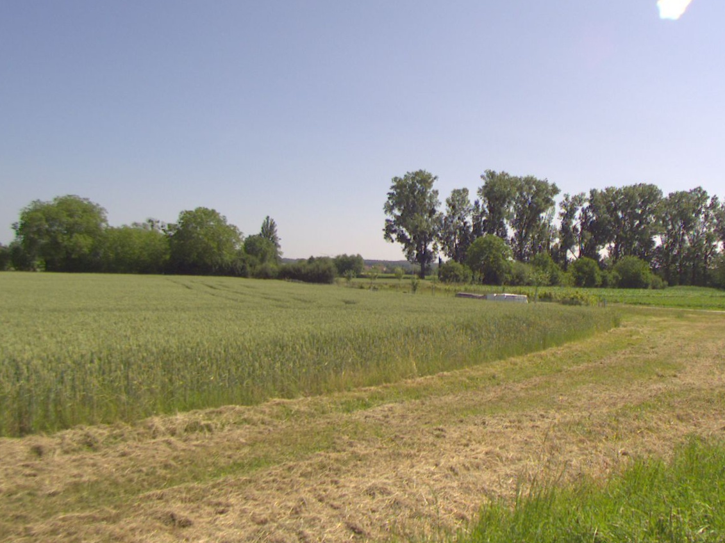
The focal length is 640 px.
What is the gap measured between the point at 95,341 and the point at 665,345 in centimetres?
1663

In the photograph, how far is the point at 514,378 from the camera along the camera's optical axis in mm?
12830

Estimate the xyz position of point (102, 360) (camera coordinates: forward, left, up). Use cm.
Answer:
(954, 374, -125)

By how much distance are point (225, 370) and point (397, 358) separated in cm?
379

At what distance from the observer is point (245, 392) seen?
991 centimetres

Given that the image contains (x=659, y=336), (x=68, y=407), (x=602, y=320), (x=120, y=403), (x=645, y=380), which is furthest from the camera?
(x=602, y=320)

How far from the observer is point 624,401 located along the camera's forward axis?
10.5 m

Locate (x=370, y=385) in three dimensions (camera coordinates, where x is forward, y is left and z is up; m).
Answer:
(11.42, -0.16, -1.98)

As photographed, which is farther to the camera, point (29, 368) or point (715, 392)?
point (715, 392)

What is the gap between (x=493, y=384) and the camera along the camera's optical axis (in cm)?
1226

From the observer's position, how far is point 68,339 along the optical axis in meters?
11.6

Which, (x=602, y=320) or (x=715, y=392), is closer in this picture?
(x=715, y=392)

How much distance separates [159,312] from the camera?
2064 cm

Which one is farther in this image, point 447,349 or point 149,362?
point 447,349

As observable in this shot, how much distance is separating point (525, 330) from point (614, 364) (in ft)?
10.2

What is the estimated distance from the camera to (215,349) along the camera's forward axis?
10709mm

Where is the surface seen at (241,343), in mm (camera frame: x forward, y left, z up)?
(11679, 2143, -1260)

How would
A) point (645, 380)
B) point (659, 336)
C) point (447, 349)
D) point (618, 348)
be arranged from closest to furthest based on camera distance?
point (645, 380) < point (447, 349) < point (618, 348) < point (659, 336)

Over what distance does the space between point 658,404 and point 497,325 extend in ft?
23.2

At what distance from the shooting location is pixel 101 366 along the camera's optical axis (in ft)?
30.1

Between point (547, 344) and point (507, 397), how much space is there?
8.14m

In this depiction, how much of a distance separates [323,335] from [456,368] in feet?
10.1

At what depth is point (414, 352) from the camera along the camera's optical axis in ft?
43.5
